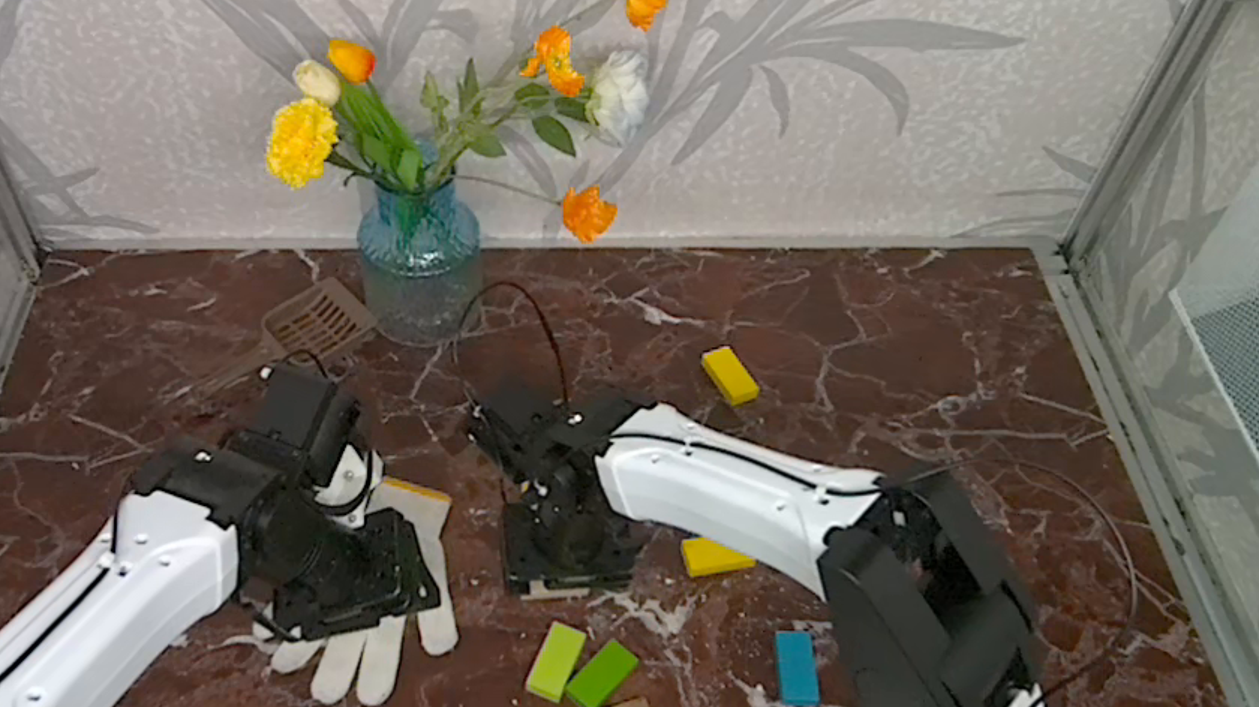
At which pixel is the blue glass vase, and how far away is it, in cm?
(436, 310), 116.8 cm
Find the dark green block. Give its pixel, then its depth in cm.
(600, 680), 90.7 cm
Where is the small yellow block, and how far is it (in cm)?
(721, 361), 112.7 cm
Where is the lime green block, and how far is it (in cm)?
(561, 647), 92.5 cm
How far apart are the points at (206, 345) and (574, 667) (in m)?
0.516
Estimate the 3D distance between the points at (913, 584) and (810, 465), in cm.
8.5
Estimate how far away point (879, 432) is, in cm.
108.2
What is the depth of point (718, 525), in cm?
63.8
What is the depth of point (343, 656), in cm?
92.7
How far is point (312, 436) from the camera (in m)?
0.685
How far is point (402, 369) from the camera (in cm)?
113.2
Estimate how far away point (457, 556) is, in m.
0.990
